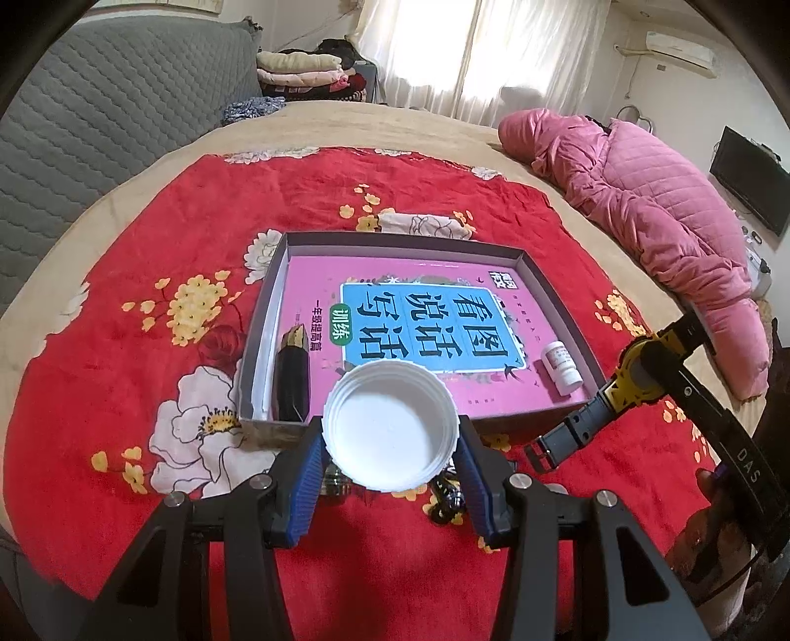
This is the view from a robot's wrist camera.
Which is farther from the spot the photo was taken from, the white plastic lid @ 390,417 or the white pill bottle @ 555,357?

the white pill bottle

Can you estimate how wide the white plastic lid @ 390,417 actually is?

4.9 centimeters

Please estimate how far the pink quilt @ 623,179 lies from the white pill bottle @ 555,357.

83.4 centimeters

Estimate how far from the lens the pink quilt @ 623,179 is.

60.8 centimeters

